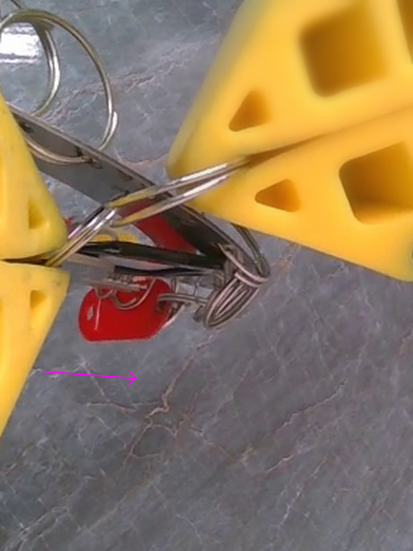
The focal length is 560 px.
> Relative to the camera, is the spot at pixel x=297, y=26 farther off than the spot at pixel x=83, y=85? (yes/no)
No.
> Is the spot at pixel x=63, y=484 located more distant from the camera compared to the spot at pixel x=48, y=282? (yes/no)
Yes.
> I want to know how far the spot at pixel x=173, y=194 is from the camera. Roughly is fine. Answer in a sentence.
The image puts the spot at pixel x=173, y=194 at a depth of 84 mm.
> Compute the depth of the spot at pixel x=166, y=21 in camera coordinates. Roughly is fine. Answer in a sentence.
The range from the camera to the spot at pixel x=166, y=21 is 322 mm.
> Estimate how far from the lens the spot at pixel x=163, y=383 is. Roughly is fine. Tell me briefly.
The depth of the spot at pixel x=163, y=383 is 306 mm.
